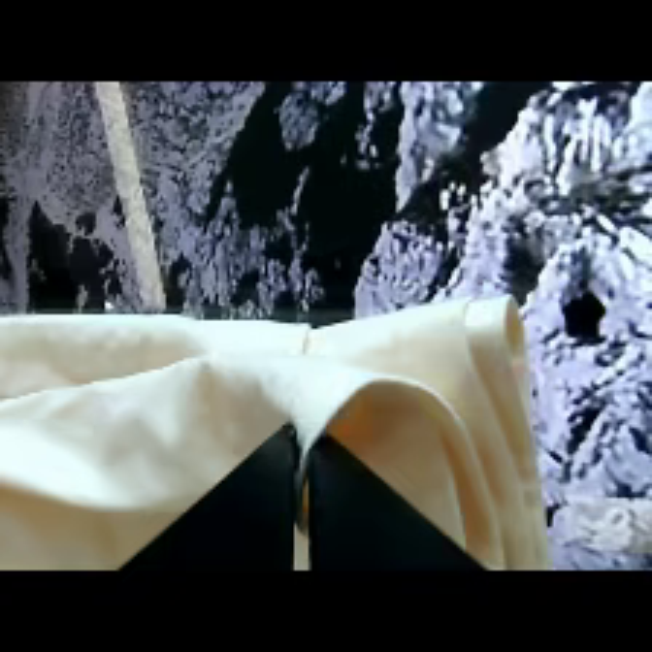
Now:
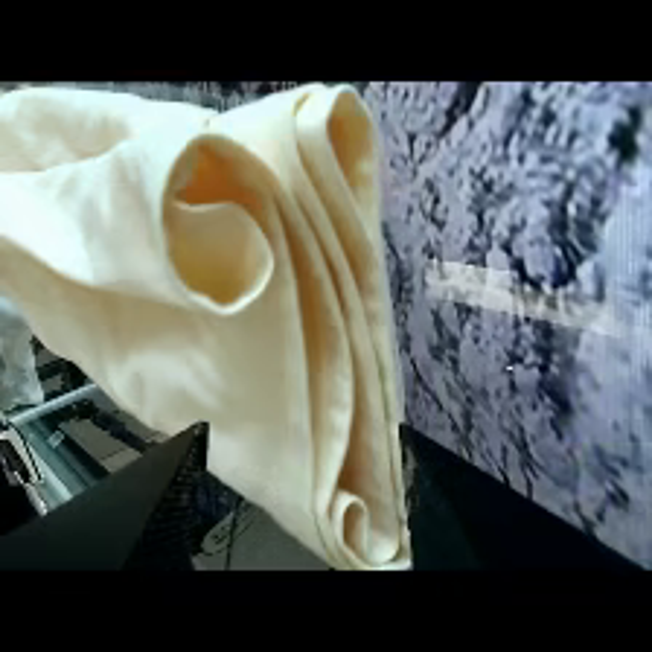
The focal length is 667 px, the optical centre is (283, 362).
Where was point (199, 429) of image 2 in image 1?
on the gripper
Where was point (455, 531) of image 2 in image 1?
on the gripper
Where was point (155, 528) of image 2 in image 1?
on the gripper
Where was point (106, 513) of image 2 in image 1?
on the gripper
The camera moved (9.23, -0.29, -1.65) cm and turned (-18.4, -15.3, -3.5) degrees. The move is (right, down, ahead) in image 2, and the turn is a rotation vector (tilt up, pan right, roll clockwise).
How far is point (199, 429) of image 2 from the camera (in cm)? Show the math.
Same point in image 1: it moves with the camera, so can't triangulate
Estimated depth ≈ 15.8 cm
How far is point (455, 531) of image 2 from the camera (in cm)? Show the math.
Same point in image 1: it moves with the camera, so can't triangulate
Estimated depth ≈ 12.2 cm
